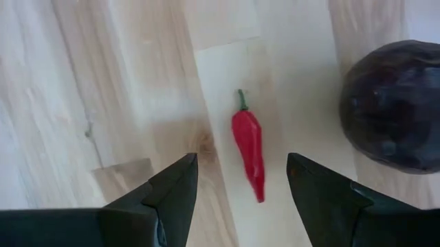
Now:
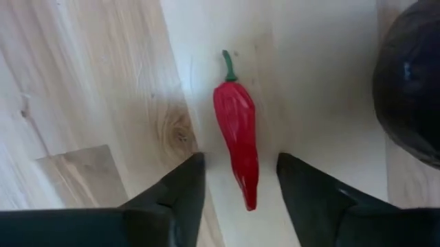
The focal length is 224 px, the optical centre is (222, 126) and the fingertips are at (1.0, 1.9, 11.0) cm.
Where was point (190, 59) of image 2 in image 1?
[214, 94]
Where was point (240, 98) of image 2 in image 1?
[251, 122]
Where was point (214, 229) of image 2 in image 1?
[228, 220]
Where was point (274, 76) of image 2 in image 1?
[273, 106]
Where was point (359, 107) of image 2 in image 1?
[332, 126]
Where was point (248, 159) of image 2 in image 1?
[257, 165]
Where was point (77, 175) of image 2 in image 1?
[122, 182]
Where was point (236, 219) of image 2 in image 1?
[247, 211]
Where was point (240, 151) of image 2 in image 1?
[251, 159]
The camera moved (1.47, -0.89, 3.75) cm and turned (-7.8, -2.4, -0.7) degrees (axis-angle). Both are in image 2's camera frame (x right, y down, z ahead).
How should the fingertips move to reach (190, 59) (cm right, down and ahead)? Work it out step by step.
Same point in image 1: (214, 94)
Lens distortion: small
Without the rotation = (214, 94) rotated by (7.8, 2.4, 0.7) degrees = (224, 62)
Parallax in x = 224 - 190 = 34 px
Pixels from centre = 224 - 222 = 2 px
Depth = (focal length * move right - pixels from centre * move ahead) / parallax = (224 * 1.47 - 2 * 3.75) / 34 = (329.28 - 7.5) / 34 = 321.78 / 34 = 9.5 cm
Right of the camera = (x - centre x) * depth / focal length = (190 - 222) * 9.5 / 224 = -1.4 cm
Down from the camera = (y - centre y) * depth / focal length = (59 - 126) * 9.5 / 224 = -2.8 cm
Offset = (right, down, depth) - fingertips = (-1.4, -2.8, 9.5) - (1.0, 1.9, 11.0) = (-2.4, -4.7, -1.5) cm
Is that point where the fingertips would close? no
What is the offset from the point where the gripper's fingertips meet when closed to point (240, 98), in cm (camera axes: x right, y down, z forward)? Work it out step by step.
Same point in image 1: (251, 122)
Lens distortion: small
Without the rotation = (251, 122) rotated by (7.8, 2.4, 0.7) degrees = (261, 92)
Parallax in x = 261 - 240 = 21 px
Pixels from centre = 261 - 222 = 39 px
Depth = (focal length * move right - pixels from centre * move ahead) / parallax = (224 * 1.47 - 39 * 3.75) / 21 = (329.28 - 146.25) / 21 = 183.03 / 21 = 8.7 cm
Right of the camera = (x - centre x) * depth / focal length = (240 - 222) * 8.7 / 224 = 0.7 cm
Down from the camera = (y - centre y) * depth / focal length = (98 - 126) * 8.7 / 224 = -1.1 cm
Offset = (right, down, depth) - fingertips = (0.7, -1.1, 8.7) - (1.0, 1.9, 11.0) = (-0.3, -3.0, -2.3) cm
Is that point where the fingertips would close? no
